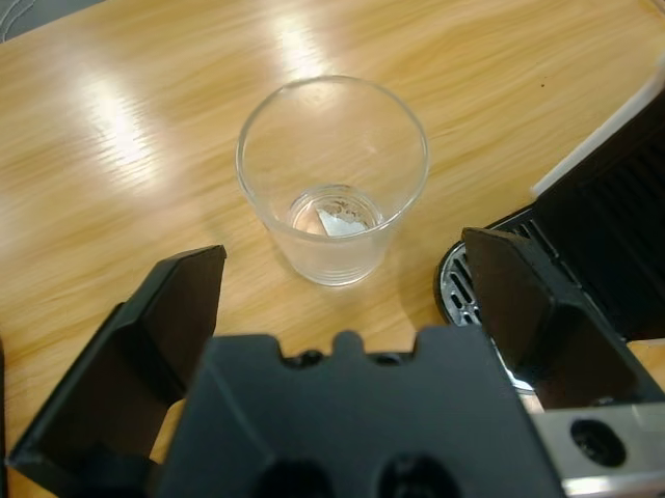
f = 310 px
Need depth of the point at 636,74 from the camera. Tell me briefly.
The range from the camera to the point at 636,74 is 9 in.
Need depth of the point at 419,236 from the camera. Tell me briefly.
The range from the camera to the point at 419,236 is 8 in.
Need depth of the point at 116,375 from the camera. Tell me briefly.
The range from the camera to the point at 116,375 is 3 in.
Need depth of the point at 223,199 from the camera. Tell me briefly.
The range from the camera to the point at 223,199 is 8 in.
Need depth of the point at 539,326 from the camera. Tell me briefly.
The range from the camera to the point at 539,326 is 3 in.
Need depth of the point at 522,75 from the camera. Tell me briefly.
The range from the camera to the point at 522,75 is 9 in.
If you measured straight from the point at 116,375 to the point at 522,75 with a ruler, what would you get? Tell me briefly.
Between the point at 116,375 and the point at 522,75, the distance is 12 in.
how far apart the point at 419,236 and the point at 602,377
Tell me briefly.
From the point at 419,236 to the point at 602,377 it is 5 in.
